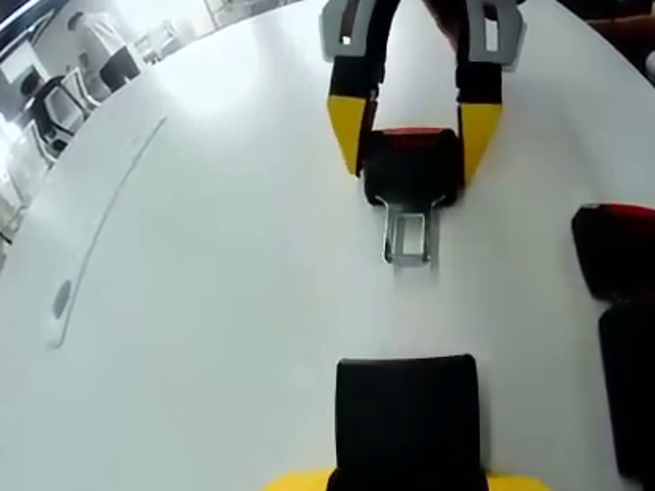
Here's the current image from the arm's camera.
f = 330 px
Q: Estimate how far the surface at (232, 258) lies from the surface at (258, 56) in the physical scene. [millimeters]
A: 323 mm
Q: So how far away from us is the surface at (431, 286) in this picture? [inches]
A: 5.8 in
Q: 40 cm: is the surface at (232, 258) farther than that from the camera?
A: no
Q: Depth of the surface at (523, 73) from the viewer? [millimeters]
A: 228 mm
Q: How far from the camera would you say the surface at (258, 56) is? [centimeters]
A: 38.5 cm
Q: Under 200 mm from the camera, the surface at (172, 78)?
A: no
